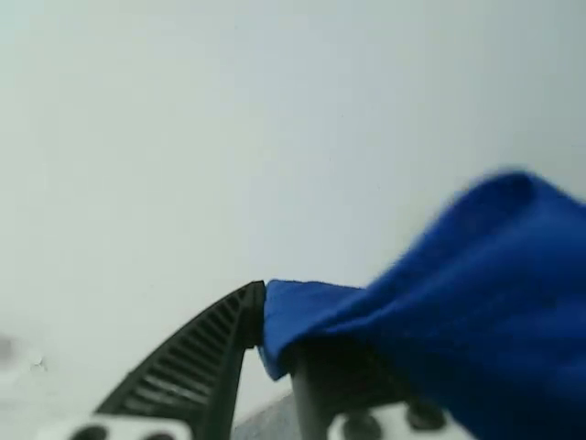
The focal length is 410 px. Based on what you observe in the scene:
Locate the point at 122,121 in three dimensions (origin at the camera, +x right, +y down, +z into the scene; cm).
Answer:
(-13.4, -7.8, 32.8)

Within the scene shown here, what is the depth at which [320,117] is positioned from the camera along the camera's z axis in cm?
33.5

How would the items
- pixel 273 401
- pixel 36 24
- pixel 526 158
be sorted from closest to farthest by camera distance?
1. pixel 36 24
2. pixel 526 158
3. pixel 273 401

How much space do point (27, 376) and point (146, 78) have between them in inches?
12.63

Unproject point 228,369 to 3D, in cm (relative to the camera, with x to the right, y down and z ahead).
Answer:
(-1.5, 3.5, 9.6)

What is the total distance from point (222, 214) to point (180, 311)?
10.7 cm

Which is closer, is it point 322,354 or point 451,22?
point 322,354

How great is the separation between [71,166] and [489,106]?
342mm

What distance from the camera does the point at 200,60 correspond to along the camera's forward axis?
0.32 meters

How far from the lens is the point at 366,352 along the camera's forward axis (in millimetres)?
99

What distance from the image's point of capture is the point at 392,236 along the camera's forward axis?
0.37 metres

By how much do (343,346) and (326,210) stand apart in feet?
0.86

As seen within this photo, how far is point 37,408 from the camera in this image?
0.43m

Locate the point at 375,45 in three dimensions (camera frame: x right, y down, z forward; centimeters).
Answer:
(6.5, -13.4, 31.8)

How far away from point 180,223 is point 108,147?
8.4cm

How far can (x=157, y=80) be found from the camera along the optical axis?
0.32 metres

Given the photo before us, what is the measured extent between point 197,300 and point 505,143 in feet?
1.00

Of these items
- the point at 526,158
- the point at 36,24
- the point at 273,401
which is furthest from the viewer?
the point at 273,401

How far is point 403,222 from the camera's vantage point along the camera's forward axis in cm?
36.8

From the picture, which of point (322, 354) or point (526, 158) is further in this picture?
point (526, 158)

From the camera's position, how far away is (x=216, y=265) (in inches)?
14.76

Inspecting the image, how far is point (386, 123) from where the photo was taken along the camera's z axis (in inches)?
13.32
